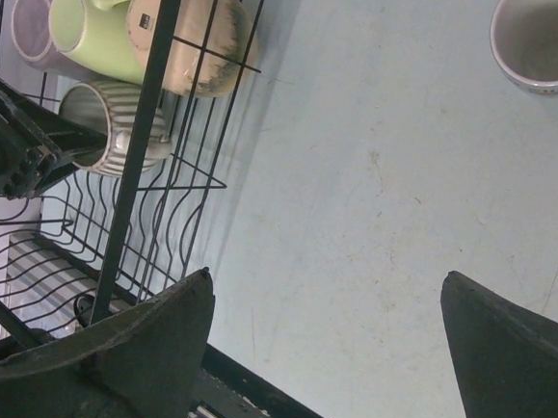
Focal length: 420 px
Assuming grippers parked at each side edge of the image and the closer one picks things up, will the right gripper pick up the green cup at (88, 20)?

No

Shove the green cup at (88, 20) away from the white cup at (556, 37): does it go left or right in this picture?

Left

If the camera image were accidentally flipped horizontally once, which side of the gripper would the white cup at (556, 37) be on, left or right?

Left

